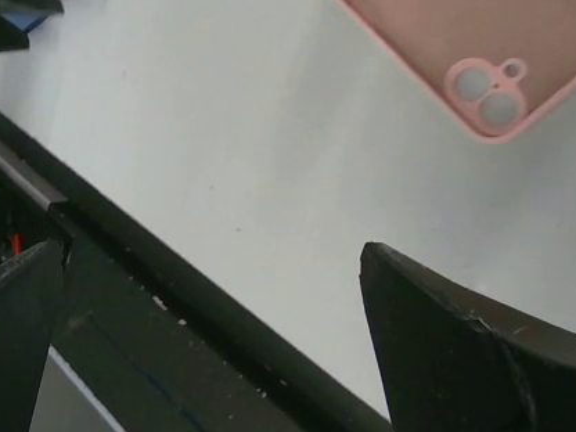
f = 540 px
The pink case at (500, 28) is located 7.3 inches from the end effector's fingertips.
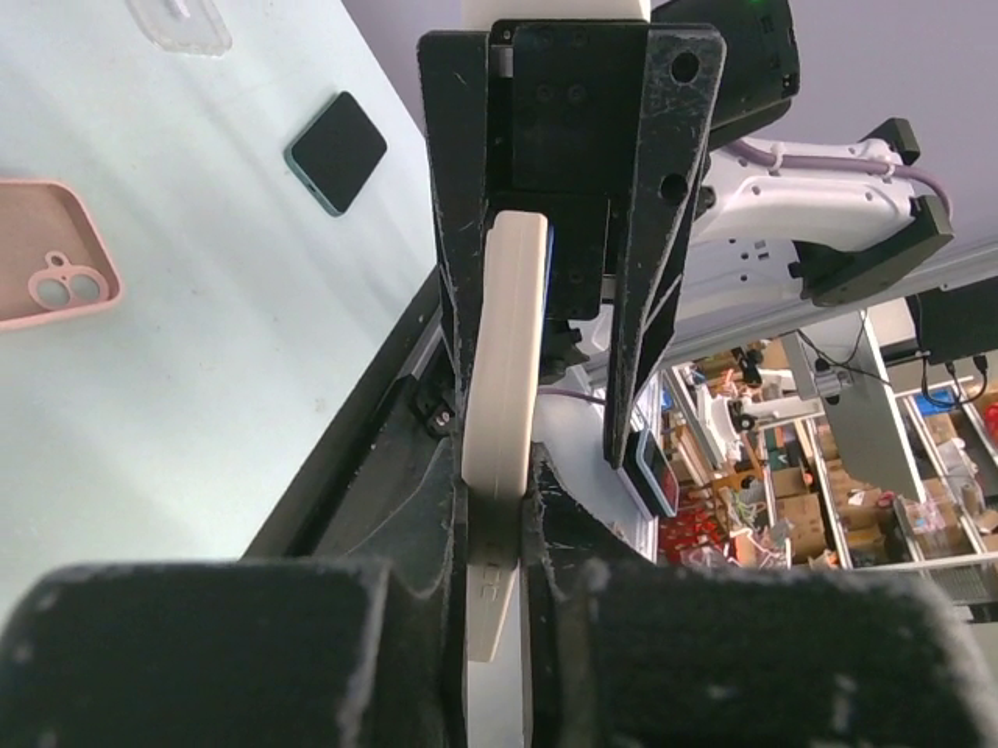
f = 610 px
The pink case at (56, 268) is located 12.2 inches from the end effector's fingertips.
